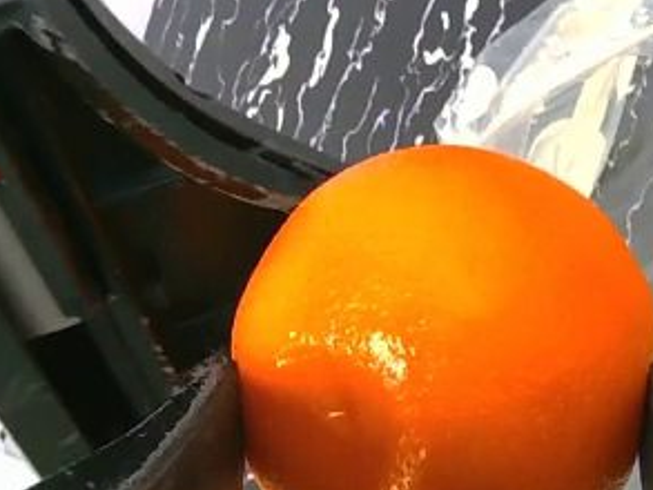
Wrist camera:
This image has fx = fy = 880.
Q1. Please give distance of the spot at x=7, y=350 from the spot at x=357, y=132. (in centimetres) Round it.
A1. 39 centimetres

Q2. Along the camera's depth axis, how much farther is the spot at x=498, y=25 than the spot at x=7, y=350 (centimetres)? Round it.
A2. 30 centimetres

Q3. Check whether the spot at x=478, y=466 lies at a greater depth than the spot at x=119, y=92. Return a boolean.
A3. false

